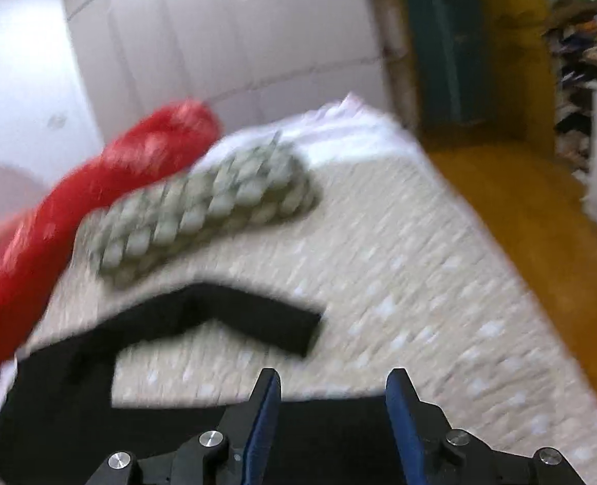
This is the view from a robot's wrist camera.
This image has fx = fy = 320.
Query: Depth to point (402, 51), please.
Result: 222.6 centimetres
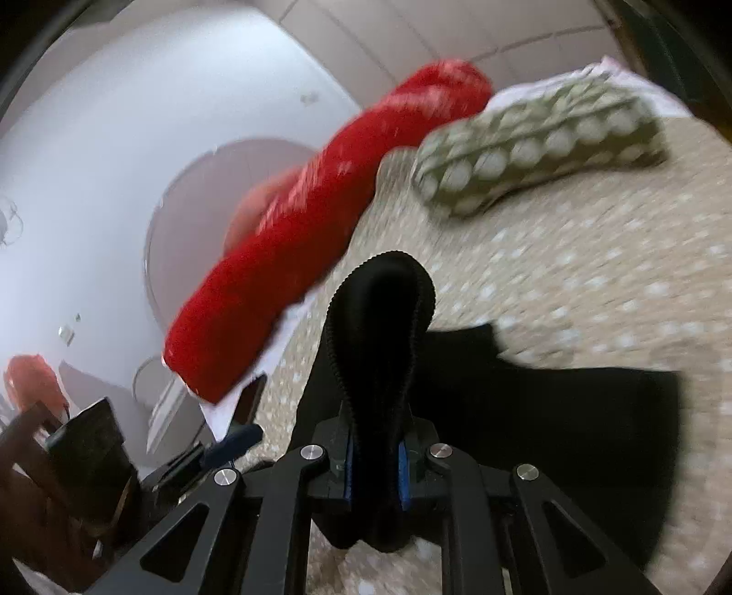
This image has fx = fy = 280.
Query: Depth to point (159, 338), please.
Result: 118.3 centimetres
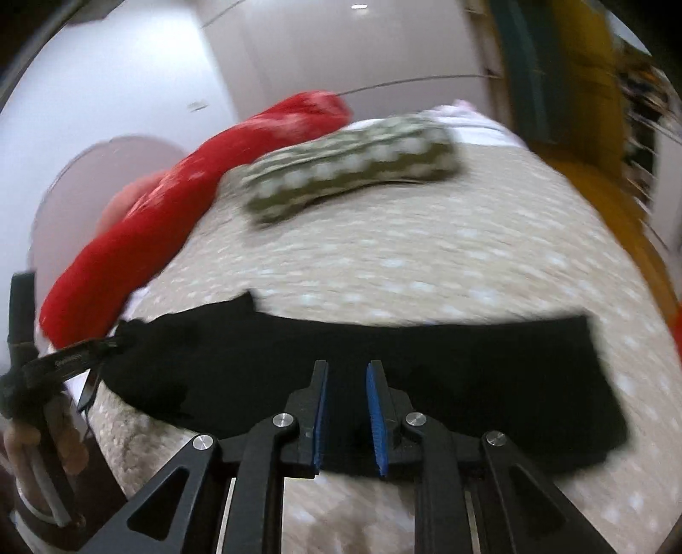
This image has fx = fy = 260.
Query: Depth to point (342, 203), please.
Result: 42.3 centimetres
